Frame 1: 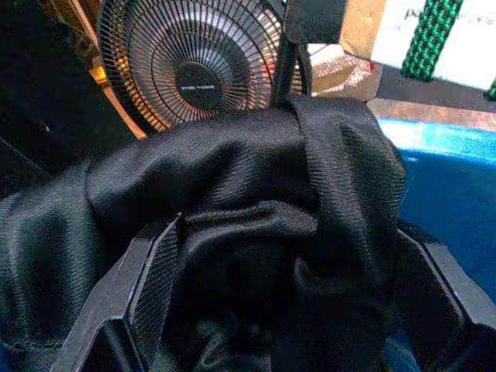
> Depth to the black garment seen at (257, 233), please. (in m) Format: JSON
{"answer_m": 0.102}
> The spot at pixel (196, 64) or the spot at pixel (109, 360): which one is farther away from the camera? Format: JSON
{"answer": "spot at pixel (196, 64)"}
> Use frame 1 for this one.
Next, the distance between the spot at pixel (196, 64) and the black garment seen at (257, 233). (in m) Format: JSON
{"answer_m": 0.352}
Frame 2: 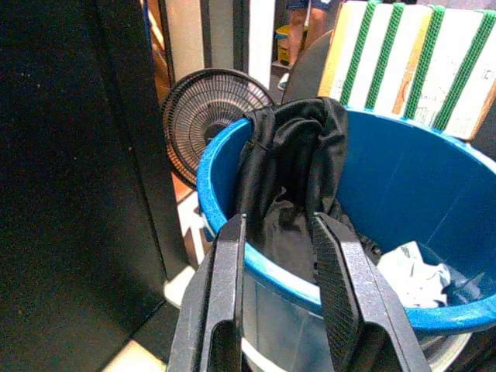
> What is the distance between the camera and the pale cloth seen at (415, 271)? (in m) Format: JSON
{"answer_m": 0.370}
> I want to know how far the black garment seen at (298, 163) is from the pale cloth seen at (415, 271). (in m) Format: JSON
{"answer_m": 0.195}
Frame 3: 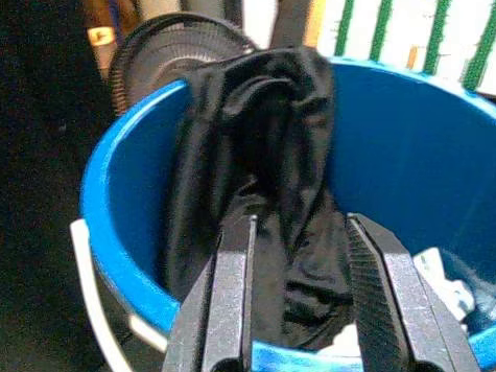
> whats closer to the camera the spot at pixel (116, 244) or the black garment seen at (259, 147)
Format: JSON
{"answer": "spot at pixel (116, 244)"}
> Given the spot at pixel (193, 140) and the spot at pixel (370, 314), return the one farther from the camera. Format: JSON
{"answer": "spot at pixel (193, 140)"}
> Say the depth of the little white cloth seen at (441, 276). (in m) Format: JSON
{"answer_m": 0.333}
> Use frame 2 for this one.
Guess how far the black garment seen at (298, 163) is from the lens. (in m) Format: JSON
{"answer_m": 0.434}
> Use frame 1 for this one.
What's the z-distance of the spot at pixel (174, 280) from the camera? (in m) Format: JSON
{"answer_m": 0.104}
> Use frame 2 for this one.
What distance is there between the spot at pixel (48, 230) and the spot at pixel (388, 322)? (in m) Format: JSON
{"answer_m": 0.569}
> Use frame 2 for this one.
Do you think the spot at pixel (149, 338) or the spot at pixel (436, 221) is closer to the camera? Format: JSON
{"answer": "spot at pixel (436, 221)"}
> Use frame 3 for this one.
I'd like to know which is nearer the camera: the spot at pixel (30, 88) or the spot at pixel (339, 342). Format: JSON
{"answer": "spot at pixel (339, 342)"}
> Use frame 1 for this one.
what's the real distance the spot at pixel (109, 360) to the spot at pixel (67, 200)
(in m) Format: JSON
{"answer_m": 0.056}
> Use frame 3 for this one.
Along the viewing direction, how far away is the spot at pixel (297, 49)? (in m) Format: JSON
{"answer_m": 0.382}
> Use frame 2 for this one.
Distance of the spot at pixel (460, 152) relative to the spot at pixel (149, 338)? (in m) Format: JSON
{"answer_m": 0.804}
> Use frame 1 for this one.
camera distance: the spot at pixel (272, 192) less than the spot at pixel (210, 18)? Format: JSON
{"answer": true}
